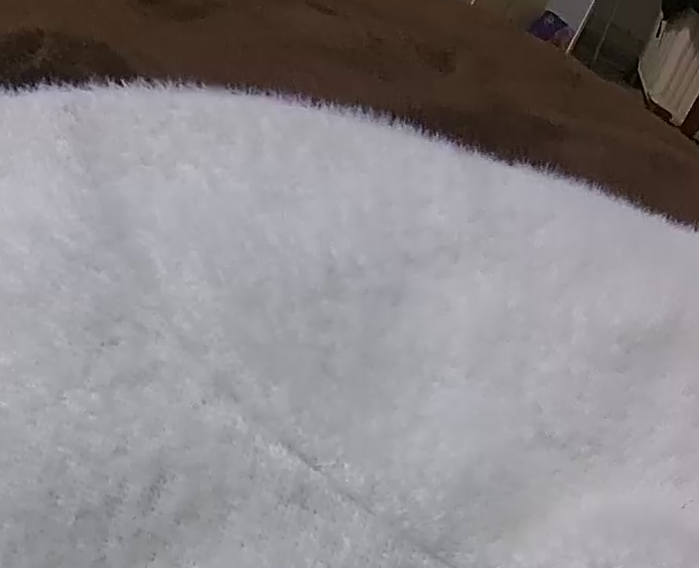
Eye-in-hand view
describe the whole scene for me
White fuzzy material fills most of the view, with a faint crease or seam line running through its lower part. Behind it is a brown surface with a soft, uneven look. At the top right there are some pale items and a small purple patch, too cut off to identify.
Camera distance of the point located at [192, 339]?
11.9 centimeters
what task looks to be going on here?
Possibly handling something soft made of fabric, but no action is clear from this frame.
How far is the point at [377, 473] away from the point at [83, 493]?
5.3 centimeters
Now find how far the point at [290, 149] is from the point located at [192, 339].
6.9 centimeters
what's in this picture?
A close-up of white, fluffy fabric lying against a brown surface, with a few partly cut-off items in the top right corner.
